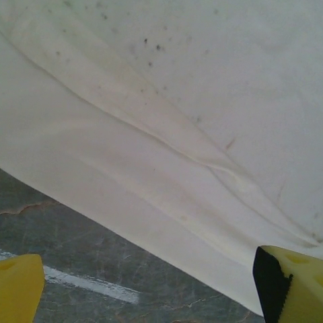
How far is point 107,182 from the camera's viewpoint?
19.1 cm

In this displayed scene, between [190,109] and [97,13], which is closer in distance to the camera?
[97,13]

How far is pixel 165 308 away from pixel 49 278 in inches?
4.27

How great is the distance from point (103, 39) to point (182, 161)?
4.28 inches

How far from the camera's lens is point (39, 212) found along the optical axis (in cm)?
17.2

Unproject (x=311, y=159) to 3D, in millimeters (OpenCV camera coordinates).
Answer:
(164, -3, 299)

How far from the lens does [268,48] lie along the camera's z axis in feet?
0.812

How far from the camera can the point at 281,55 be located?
25.7 cm

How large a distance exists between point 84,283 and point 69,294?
1.3 cm

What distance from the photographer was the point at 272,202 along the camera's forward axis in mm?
278

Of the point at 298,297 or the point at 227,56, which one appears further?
the point at 227,56

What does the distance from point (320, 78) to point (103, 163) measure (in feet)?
0.816

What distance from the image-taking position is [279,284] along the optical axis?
0.079 meters

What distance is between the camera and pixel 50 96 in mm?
165

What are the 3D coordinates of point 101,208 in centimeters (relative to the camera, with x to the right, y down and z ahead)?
(-4.4, 3.4, 19.1)

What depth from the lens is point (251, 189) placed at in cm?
26.0

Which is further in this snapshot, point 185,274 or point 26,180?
point 185,274
